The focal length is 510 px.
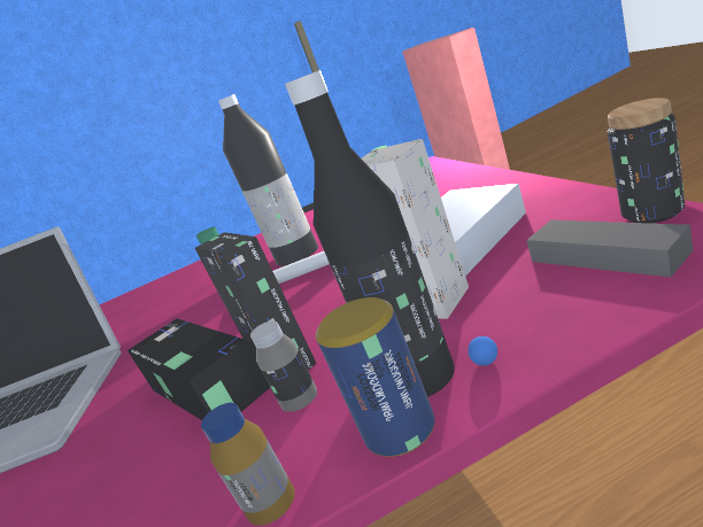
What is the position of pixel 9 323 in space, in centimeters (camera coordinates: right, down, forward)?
(-55.1, 9.7, 84.2)

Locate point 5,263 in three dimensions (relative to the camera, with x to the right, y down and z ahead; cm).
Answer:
(-54.7, 0.0, 82.5)

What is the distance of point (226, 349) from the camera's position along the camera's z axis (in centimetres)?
56.1

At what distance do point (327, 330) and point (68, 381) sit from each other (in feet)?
1.94

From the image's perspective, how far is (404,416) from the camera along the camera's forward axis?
403 mm

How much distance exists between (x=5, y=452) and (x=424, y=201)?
2.020 ft

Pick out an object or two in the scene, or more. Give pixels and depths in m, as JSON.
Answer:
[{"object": "bottle", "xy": [368, 233], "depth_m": 0.411}, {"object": "ball", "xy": [483, 350], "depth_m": 0.468}, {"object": "can", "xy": [377, 376], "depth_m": 0.386}, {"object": "laptop", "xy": [4, 362], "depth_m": 0.853}]

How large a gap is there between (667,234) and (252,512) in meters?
0.48

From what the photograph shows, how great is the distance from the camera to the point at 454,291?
1.961 feet

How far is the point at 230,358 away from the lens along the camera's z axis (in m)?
0.56

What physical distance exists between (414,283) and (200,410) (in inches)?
11.32

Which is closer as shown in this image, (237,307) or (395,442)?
(395,442)

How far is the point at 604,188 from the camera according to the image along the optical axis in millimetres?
745

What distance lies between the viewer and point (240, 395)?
0.57 metres

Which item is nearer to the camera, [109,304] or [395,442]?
[395,442]

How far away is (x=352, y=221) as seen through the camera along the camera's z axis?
407mm

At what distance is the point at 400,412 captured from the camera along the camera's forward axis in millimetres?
401
